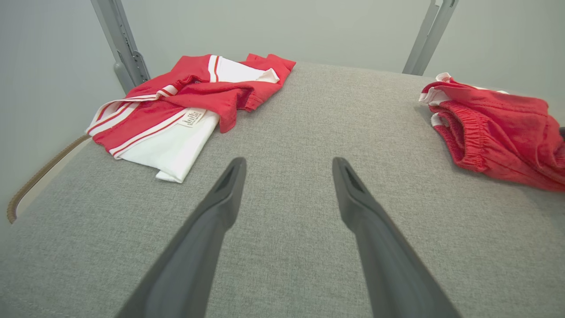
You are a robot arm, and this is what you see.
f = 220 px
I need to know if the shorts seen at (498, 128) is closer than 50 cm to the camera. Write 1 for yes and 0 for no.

1

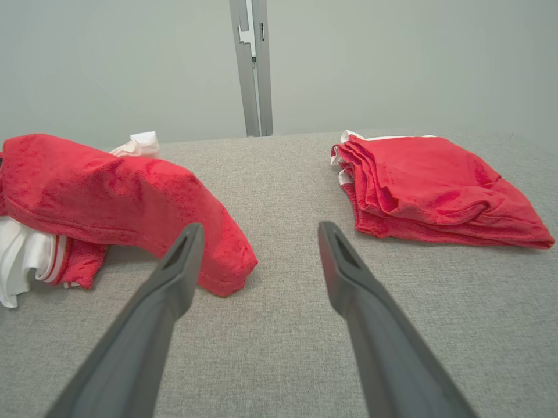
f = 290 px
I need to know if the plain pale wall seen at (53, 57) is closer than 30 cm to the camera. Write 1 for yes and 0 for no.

0

